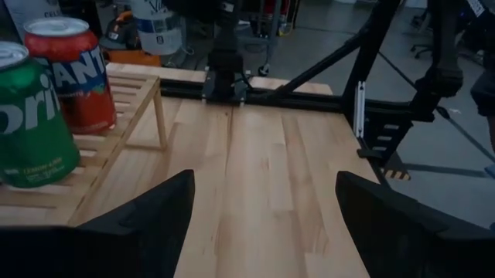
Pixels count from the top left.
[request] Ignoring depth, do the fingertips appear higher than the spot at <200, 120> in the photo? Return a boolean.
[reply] False.
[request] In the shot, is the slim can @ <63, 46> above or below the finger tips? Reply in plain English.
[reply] In the shot, the slim can @ <63, 46> is above the finger tips.
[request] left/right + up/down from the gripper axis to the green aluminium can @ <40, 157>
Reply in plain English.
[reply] To center the green aluminium can @ <40, 157> on the tool axis, the gripper moves 19.5 centimeters left and 3.3 centimeters down.
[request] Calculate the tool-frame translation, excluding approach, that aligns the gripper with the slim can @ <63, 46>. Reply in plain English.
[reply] To line the gripper up with the slim can @ <63, 46> in its own frame, it should move 19.1 centimeters left and 6.0 centimeters up.
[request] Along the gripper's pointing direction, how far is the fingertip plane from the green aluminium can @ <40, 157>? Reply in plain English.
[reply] Only counting the approach direction, the green aluminium can @ <40, 157> is forward of the fingertip plane by 10.5 centimeters.
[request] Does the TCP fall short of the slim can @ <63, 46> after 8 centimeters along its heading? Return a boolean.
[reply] true
